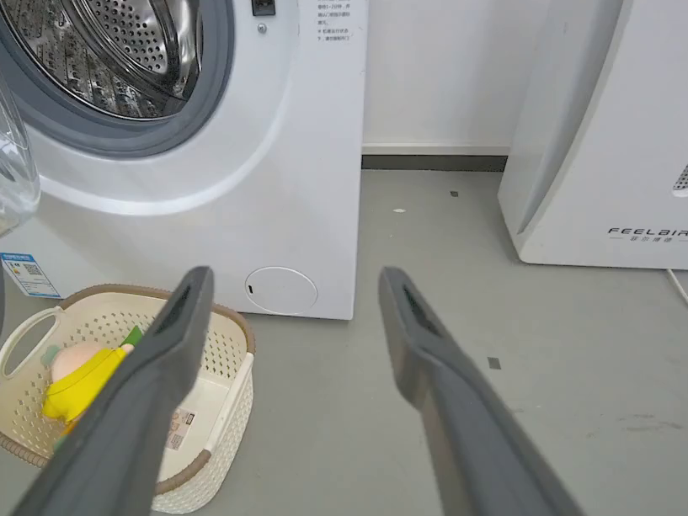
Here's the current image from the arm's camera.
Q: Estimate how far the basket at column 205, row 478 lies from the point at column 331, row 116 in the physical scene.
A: 400mm
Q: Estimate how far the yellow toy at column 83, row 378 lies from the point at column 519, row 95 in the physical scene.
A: 958mm
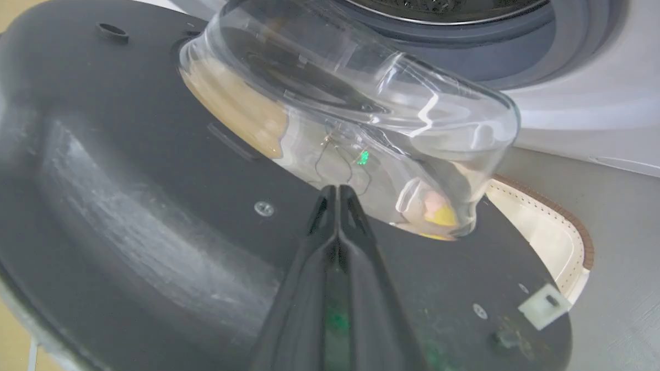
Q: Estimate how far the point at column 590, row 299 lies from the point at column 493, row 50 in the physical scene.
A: 467mm
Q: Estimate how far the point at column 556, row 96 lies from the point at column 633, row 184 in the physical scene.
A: 323mm
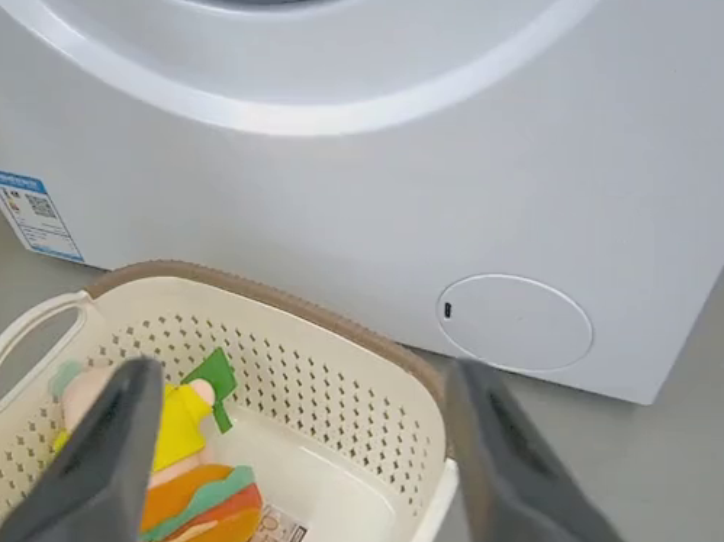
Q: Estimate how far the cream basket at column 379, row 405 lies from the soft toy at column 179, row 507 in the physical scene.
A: 151mm
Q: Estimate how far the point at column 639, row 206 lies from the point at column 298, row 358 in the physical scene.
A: 242mm
